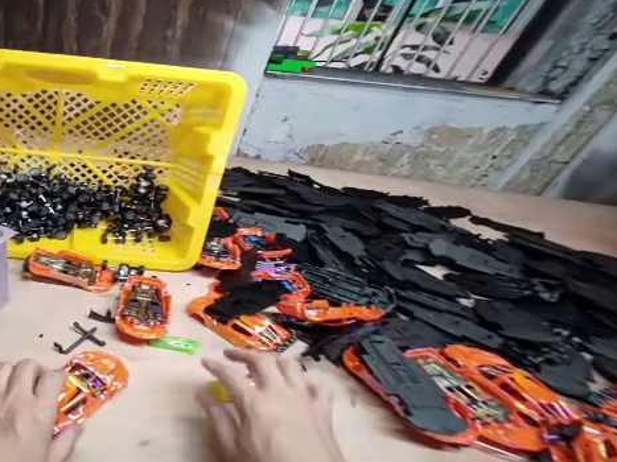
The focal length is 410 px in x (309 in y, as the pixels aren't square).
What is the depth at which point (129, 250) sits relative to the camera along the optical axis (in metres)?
0.678

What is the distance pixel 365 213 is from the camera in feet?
4.128

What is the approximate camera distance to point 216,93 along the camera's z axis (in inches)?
24.38

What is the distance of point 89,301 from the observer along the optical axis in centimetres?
52.3

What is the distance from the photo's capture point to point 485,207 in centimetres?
196.8

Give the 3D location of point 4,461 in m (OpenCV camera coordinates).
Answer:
(-0.186, 0.209, 0.230)

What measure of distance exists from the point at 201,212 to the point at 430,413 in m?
0.408

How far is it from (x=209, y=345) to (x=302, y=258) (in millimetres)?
337

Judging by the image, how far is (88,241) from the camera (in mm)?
654

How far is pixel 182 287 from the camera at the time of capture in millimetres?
655

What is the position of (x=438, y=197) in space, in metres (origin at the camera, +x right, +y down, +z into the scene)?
(0.420, -0.168, 1.879)

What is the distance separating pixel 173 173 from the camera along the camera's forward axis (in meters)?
0.795

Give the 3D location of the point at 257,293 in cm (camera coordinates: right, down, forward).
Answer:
(-7.2, 12.4, 66.0)

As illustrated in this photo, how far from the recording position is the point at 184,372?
1.539 ft
